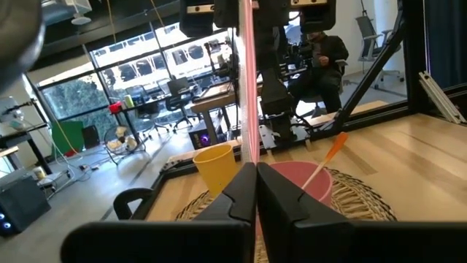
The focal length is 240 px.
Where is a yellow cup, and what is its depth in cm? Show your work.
Pixel: (214, 161)
Opposite edges: (202, 177), (234, 160)
Size in the image = sqrt((234 - 202)**2 + (177 - 160)**2) = 36 px
True size ~ 7.0 cm
Depth = focal length * true size / size in the image = 240 * 7.0 / 36 = 46.7 cm
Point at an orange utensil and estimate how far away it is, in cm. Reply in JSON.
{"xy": [343, 136], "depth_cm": 37.2}
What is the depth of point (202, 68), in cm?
445.5
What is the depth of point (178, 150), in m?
3.772
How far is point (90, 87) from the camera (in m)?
4.527
